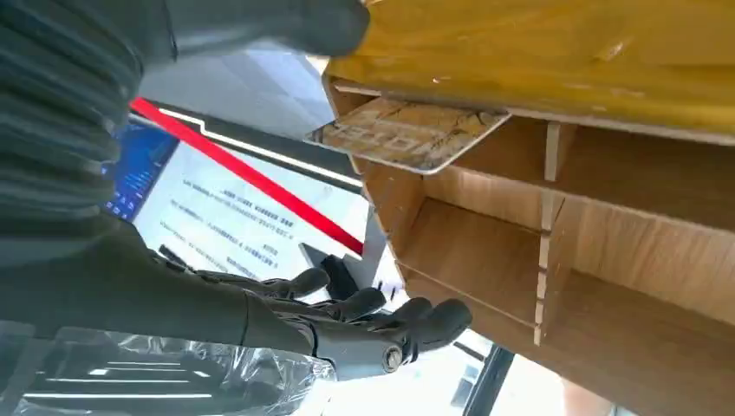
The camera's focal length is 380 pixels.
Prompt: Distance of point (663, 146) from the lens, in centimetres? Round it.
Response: 12 cm

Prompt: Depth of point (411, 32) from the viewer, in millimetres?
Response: 151 mm

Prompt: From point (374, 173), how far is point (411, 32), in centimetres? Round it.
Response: 8 cm

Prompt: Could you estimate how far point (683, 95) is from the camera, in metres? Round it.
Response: 0.09 m

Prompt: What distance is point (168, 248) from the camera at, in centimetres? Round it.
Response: 406 cm

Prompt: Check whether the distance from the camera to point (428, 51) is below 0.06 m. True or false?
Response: False

